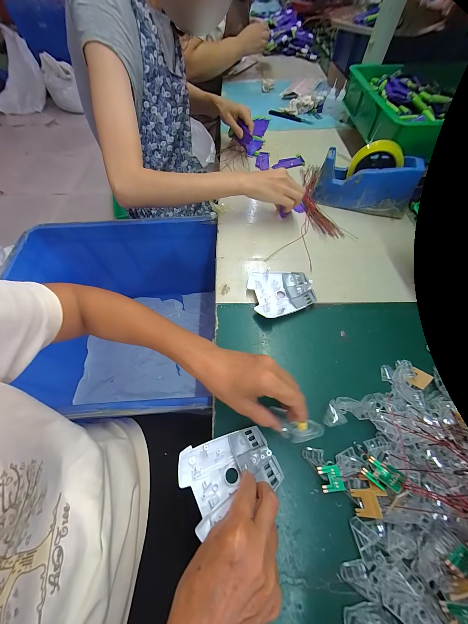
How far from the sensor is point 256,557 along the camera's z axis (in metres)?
0.175

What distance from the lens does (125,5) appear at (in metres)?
0.354

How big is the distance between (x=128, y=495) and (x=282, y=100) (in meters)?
1.246

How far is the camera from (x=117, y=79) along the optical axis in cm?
36.7

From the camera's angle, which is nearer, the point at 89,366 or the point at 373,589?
the point at 373,589

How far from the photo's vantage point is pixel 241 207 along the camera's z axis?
1.706 feet

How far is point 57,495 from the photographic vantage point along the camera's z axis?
0.857ft

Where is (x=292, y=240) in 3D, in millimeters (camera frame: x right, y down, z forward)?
(126, -154, 472)

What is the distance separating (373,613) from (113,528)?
0.310m

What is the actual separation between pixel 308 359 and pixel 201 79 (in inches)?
45.02

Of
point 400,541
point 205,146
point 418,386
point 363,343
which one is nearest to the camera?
point 400,541

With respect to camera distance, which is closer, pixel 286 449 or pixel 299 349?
pixel 286 449

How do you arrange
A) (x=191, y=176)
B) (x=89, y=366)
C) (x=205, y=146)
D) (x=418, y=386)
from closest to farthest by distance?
(x=418, y=386) → (x=191, y=176) → (x=89, y=366) → (x=205, y=146)

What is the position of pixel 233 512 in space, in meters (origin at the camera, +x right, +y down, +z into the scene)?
(-0.001, 0.184, 0.202)

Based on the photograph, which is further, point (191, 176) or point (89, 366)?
point (89, 366)

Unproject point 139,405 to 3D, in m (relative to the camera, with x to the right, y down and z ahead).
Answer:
(-0.159, 0.156, 0.368)

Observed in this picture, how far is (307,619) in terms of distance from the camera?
0.712ft

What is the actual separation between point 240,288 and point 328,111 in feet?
2.551

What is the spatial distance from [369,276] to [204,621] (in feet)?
1.603

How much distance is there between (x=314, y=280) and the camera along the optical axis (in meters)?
0.418

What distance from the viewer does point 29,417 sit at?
241 millimetres

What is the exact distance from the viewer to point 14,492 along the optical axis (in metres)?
0.190

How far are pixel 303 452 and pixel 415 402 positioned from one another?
16.9 cm
